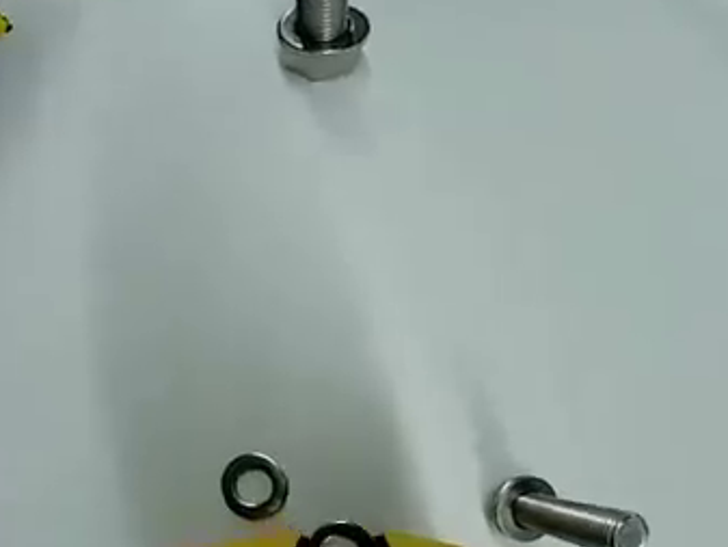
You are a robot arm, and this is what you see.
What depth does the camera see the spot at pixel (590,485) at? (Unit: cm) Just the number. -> 12.4
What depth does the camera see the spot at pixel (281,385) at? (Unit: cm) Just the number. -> 13.1
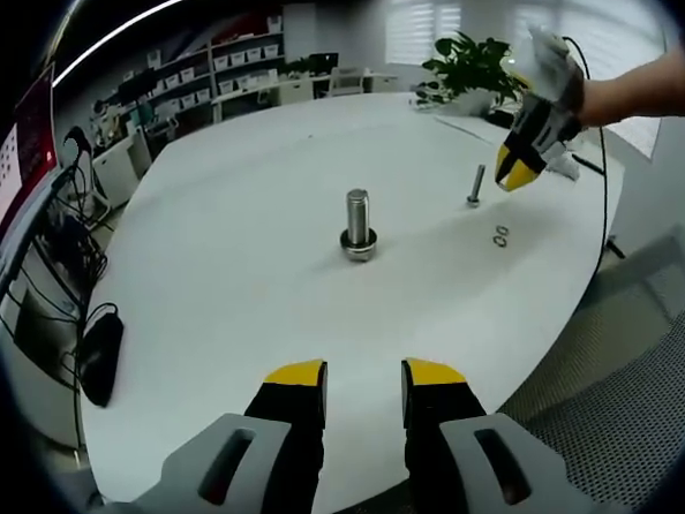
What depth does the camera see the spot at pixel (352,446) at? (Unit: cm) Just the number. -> 12.5
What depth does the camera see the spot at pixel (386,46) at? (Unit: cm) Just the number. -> 296.4
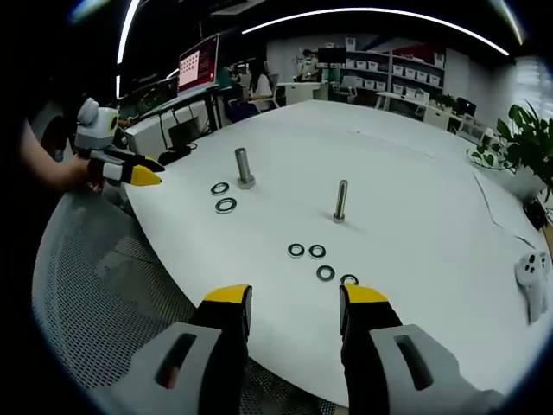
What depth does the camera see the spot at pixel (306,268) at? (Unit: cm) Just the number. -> 18.9
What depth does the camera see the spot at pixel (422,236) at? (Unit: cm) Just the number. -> 20.2
